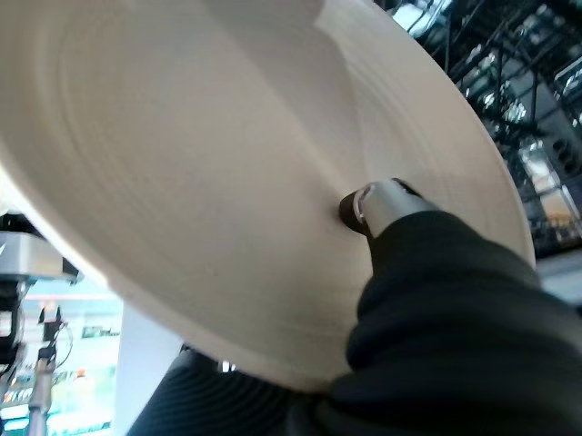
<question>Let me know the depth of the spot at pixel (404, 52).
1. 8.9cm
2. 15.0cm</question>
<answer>2</answer>
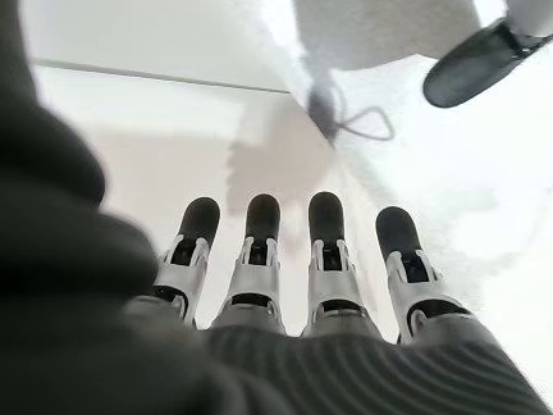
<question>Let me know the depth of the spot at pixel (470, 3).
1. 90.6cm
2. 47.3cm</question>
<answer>2</answer>
